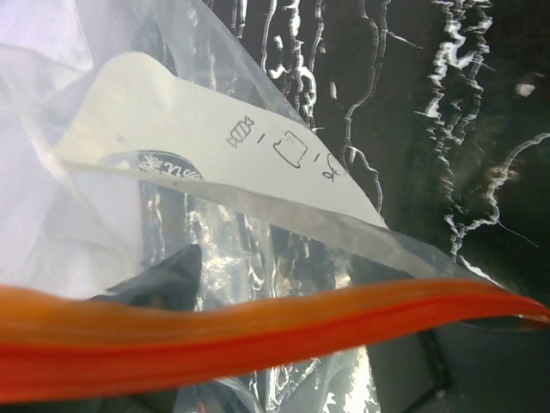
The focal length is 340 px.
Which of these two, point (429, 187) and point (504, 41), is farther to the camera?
point (429, 187)

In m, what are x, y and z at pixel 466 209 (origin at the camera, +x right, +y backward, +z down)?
(0.085, -0.151, 0.000)

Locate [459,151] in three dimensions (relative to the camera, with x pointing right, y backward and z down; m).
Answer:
(0.082, -0.151, -0.026)

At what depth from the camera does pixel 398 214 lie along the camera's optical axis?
0.180m

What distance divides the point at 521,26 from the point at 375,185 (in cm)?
9.2

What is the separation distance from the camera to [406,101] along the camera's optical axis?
16.8 cm

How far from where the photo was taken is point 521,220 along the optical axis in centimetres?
13.4

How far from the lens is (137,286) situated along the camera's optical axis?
9.6 centimetres

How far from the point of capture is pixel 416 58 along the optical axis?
0.162 m

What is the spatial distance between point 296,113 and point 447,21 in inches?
4.30

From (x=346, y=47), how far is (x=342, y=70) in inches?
0.50

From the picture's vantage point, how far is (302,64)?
226 mm

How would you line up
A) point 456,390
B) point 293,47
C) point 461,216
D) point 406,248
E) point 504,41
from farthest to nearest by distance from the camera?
1. point 293,47
2. point 406,248
3. point 461,216
4. point 504,41
5. point 456,390

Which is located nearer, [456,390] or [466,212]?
[456,390]

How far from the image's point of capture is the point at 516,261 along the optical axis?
0.137 m

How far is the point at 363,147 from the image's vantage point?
19.3 centimetres

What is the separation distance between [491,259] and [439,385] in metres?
0.096
